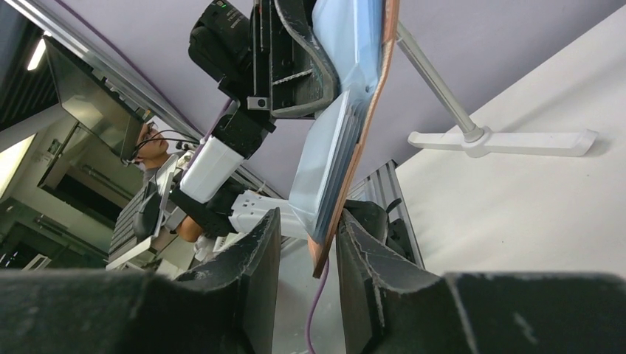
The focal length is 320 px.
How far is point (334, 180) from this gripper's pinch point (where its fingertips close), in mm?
20

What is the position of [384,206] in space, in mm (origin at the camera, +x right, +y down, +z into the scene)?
(160, 63, 700)

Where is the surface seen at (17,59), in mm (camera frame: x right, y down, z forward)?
(-2873, -1162, 3098)

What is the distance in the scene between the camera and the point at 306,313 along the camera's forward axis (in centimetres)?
66.9

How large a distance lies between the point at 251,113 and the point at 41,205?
6.142 meters

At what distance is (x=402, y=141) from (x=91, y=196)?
5.716 meters

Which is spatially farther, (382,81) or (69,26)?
(69,26)

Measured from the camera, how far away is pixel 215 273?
0.076 metres

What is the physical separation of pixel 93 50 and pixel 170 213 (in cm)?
38.6

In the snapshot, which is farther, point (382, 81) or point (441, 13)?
point (441, 13)

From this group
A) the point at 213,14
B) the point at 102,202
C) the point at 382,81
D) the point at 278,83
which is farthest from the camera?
the point at 102,202

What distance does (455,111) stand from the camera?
1.816ft

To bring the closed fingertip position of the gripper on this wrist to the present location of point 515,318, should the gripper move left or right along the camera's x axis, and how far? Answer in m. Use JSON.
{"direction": "right", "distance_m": 0.022}

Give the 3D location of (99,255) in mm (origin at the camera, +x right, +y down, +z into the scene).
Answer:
(-3546, 1295, 5290)

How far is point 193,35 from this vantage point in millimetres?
301

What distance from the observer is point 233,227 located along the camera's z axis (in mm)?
557

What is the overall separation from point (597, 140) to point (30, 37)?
13.902 feet

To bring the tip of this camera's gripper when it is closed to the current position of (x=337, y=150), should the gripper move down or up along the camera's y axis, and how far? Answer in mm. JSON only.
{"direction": "up", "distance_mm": 30}

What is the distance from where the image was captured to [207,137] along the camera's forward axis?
1.368ft

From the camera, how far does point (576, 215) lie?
0.394 m

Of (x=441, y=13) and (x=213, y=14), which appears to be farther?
(x=441, y=13)

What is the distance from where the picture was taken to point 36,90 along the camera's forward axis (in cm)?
364.3

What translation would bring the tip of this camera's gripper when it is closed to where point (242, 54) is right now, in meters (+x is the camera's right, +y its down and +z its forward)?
(-0.067, -0.140, 0.166)

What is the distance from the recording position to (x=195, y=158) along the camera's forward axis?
1.545 ft

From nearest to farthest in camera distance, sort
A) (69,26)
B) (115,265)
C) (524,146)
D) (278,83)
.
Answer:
(278,83) < (524,146) < (69,26) < (115,265)

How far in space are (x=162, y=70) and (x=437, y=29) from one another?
591 mm

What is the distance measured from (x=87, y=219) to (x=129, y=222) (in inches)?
217.60
